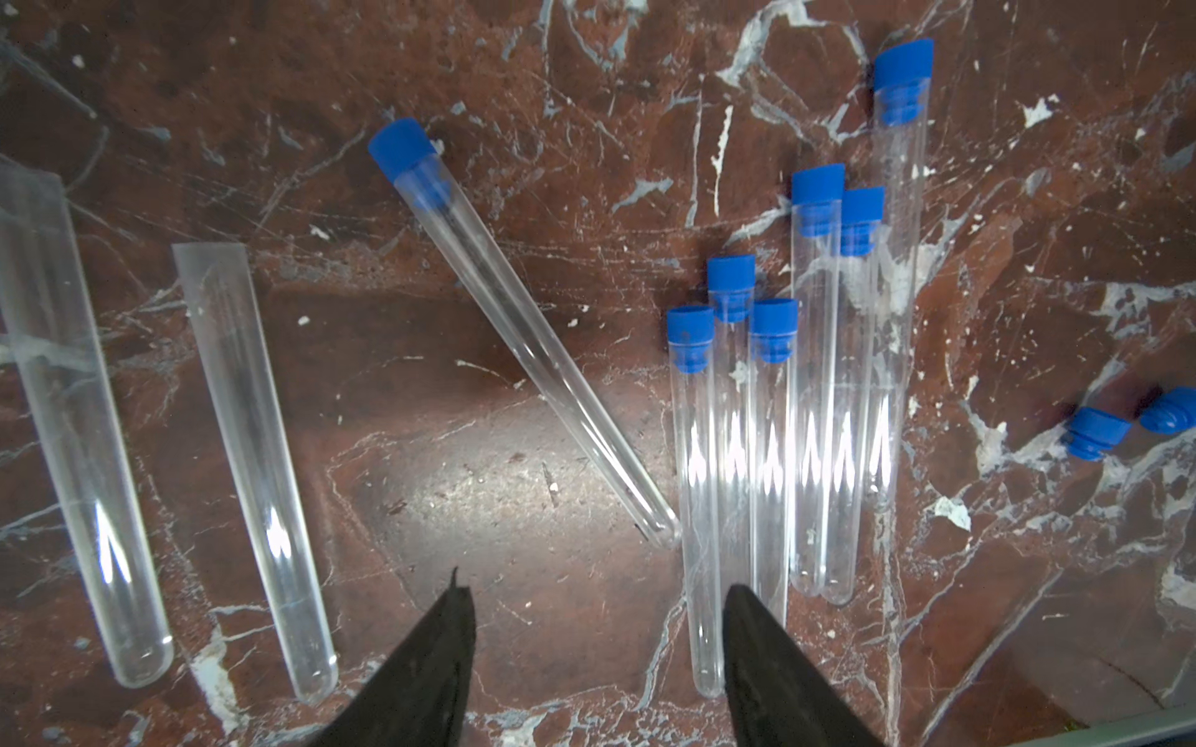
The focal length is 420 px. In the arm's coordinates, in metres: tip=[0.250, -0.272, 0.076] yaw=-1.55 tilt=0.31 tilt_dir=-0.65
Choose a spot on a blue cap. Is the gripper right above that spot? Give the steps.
Blue cap: pixel (691, 320)
Spot straight below the gripper: (562, 474)
Gap right in the picture ≈ 0.042 m
Gap up in the picture ≈ 0.055 m
Picture right, in the arm's axes = (cos(yaw), sin(yaw)) = (cos(-1.55), sin(-1.55)) = (0.021, -1.000)
Picture up, in the arm's axes = (-sin(yaw), cos(yaw)) = (1.000, 0.021)
Move = gap right * picture right + gap up * picture up = 0.042 * (0.021, -1.000) + 0.055 * (1.000, 0.021) = (0.056, -0.041) m
New position = tip + move = (0.250, -0.272) + (0.056, -0.041) = (0.306, -0.313) m
Distance to move = sqrt(0.056^2 + (-0.041)^2) = 0.069 m
Lined up (within 0.02 m)? 0.069 >= 0.02, so no
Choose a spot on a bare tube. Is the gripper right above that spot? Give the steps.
Bare tube: pixel (213, 266)
Spot straight below the gripper: (562, 474)
Gap right in the picture ≈ -0.099 m
Gap up in the picture ≈ 0.072 m
Picture right, in the arm's axes = (cos(yaw), sin(yaw)) = (cos(-1.55), sin(-1.55)) = (0.021, -1.000)
Picture up, in the arm's axes = (-sin(yaw), cos(yaw)) = (1.000, 0.021)
Move = gap right * picture right + gap up * picture up = -0.099 * (0.021, -1.000) + 0.072 * (1.000, 0.021) = (0.070, 0.101) m
New position = tip + move = (0.250, -0.272) + (0.070, 0.101) = (0.320, -0.171) m
Distance to move = sqrt(0.070^2 + 0.101^2) = 0.123 m
Lined up (within 0.02 m)? 0.123 >= 0.02, so no
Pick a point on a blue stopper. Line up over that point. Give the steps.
Blue stopper: pixel (1090, 429)
Spot straight below the gripper: (562, 474)
Gap right in the picture ≈ 0.234 m
Gap up in the picture ≈ 0.004 m
Picture right, in the arm's axes = (cos(yaw), sin(yaw)) = (cos(-1.55), sin(-1.55)) = (0.021, -1.000)
Picture up, in the arm's axes = (-sin(yaw), cos(yaw)) = (1.000, 0.021)
Move = gap right * picture right + gap up * picture up = 0.234 * (0.021, -1.000) + 0.004 * (1.000, 0.021) = (0.009, -0.234) m
New position = tip + move = (0.250, -0.272) + (0.009, -0.234) = (0.259, -0.506) m
Distance to move = sqrt(0.009^2 + (-0.234)^2) = 0.234 m
Lined up before moving (within 0.02 m)? 0.234 >= 0.02, so no
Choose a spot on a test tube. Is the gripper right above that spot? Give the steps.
Test tube: pixel (400, 149)
Spot straight below the gripper: (562, 474)
Gap right in the picture ≈ -0.043 m
Gap up in the picture ≈ 0.100 m
Picture right, in the arm's axes = (cos(yaw), sin(yaw)) = (cos(-1.55), sin(-1.55)) = (0.021, -1.000)
Picture up, in the arm's axes = (-sin(yaw), cos(yaw)) = (1.000, 0.021)
Move = gap right * picture right + gap up * picture up = -0.043 * (0.021, -1.000) + 0.100 * (1.000, 0.021) = (0.099, 0.045) m
New position = tip + move = (0.250, -0.272) + (0.099, 0.045) = (0.349, -0.227) m
Distance to move = sqrt(0.099^2 + 0.045^2) = 0.109 m
Lined up (within 0.02 m)? 0.109 >= 0.02, so no
